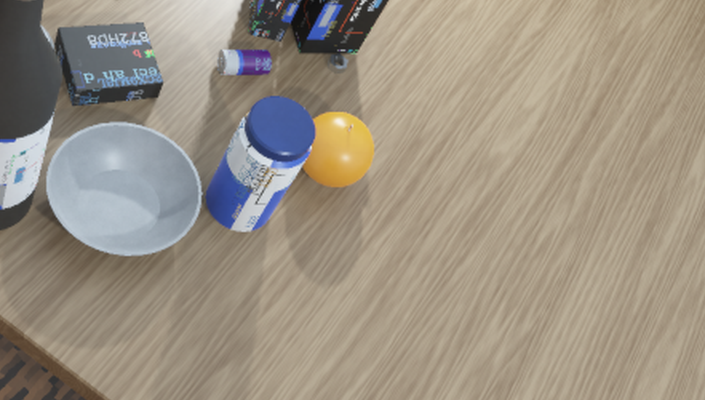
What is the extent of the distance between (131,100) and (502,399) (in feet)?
1.516

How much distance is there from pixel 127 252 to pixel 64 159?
10.3 cm

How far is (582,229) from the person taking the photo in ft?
3.703

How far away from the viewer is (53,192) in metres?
0.888

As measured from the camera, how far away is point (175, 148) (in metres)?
0.946

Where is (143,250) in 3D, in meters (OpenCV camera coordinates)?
(-0.182, 0.043, 0.896)

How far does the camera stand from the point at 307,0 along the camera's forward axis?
1075 mm

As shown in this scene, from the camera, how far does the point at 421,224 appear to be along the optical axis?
1.051m

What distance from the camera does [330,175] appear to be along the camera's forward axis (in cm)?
98.8

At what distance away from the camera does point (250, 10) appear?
3.630 ft

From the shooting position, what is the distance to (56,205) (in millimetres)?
884

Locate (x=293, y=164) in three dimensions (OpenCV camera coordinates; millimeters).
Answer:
(-51, -31, 874)

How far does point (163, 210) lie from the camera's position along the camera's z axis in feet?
3.097

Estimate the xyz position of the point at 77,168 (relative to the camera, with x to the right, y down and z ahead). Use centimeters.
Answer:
(-24.7, -2.8, 92.5)
